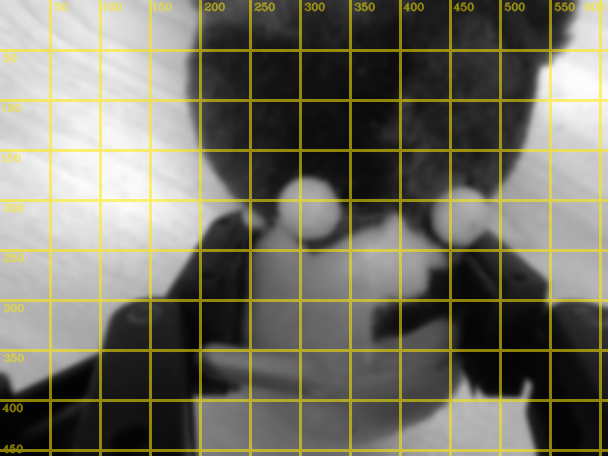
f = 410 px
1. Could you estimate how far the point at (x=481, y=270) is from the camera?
7.8 centimeters
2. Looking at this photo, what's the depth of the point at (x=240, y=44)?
6.7 centimeters
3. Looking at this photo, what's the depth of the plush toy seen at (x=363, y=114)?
6.6 centimeters
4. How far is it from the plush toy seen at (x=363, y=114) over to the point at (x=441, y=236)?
2.6 centimeters
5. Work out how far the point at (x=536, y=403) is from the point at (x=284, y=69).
7.0 centimeters
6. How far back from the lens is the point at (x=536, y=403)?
6.9 centimeters
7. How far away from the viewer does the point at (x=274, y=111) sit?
6.8 centimeters
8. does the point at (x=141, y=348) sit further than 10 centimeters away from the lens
no
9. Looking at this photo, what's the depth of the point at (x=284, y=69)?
6.6 centimeters
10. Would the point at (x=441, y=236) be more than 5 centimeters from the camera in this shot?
yes
